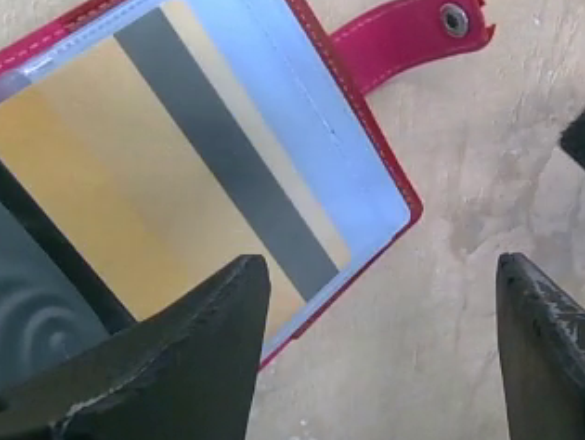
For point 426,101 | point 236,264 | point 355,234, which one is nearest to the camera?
point 236,264

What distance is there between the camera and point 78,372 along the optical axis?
0.302 ft

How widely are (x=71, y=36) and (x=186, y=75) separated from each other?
27 millimetres

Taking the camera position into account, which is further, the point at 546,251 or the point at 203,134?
the point at 546,251

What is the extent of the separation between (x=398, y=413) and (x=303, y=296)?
0.063 meters

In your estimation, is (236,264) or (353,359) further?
(353,359)

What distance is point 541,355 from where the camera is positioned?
0.096 m

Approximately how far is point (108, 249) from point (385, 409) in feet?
0.347

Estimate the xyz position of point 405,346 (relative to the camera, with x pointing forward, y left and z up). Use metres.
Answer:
(0.234, -0.037, -0.040)

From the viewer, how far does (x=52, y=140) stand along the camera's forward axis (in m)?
0.168

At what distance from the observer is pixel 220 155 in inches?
7.30

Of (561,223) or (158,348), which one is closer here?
(158,348)

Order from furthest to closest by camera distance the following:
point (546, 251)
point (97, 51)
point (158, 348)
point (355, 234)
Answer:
point (546, 251) > point (355, 234) > point (97, 51) > point (158, 348)

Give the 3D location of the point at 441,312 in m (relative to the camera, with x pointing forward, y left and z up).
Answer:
(0.240, -0.049, -0.031)

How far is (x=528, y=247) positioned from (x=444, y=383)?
58 millimetres

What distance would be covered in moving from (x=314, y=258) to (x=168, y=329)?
3.88 inches

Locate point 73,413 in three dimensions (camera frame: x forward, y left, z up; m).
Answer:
(0.076, 0.021, -0.018)

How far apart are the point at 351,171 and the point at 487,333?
0.089 m

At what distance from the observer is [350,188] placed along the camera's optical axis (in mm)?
204

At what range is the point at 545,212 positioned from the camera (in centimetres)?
25.9

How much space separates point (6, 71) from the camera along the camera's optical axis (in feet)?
0.546

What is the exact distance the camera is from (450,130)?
0.234m

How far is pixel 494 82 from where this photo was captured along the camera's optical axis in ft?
0.792
